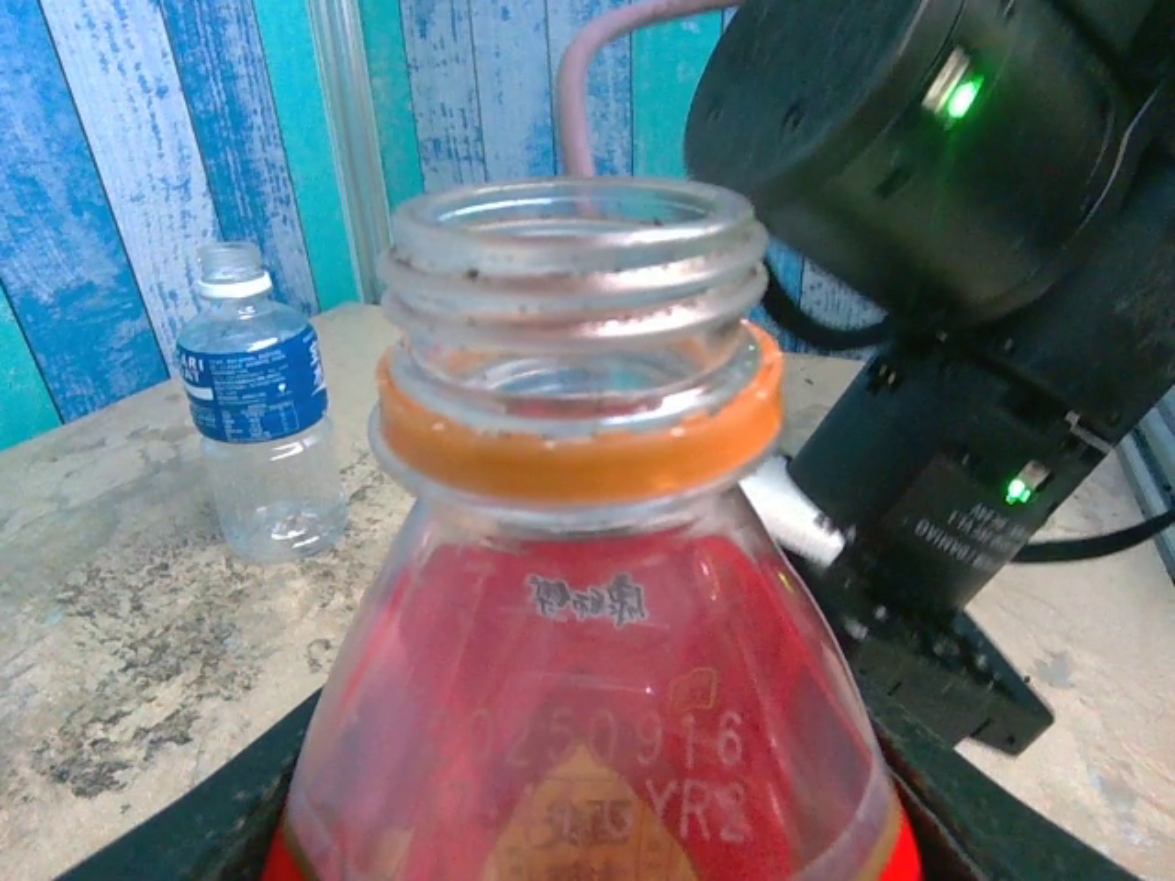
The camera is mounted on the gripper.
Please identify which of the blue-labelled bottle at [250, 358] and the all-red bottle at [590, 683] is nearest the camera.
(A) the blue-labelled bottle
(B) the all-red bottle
B
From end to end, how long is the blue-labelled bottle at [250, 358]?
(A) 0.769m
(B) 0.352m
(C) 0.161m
C
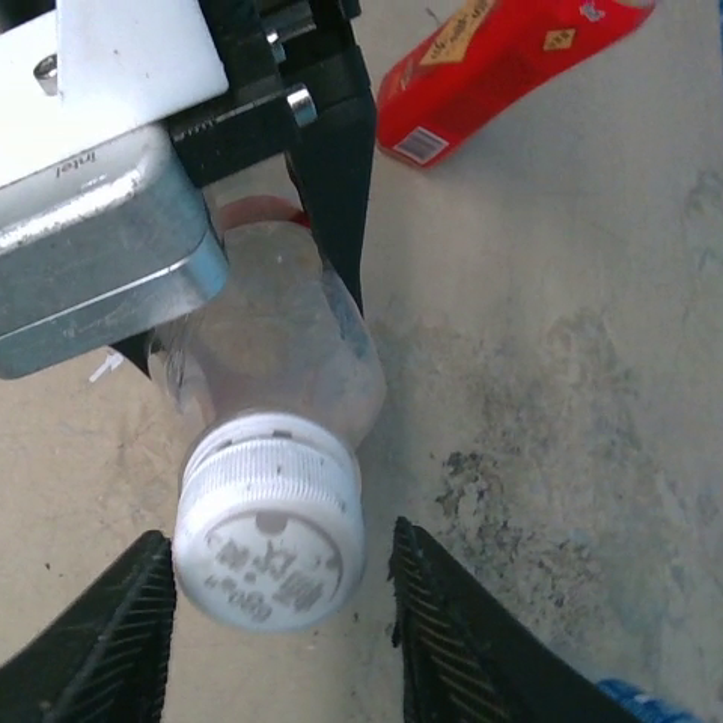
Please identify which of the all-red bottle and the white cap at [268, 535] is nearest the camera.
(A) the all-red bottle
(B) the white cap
B
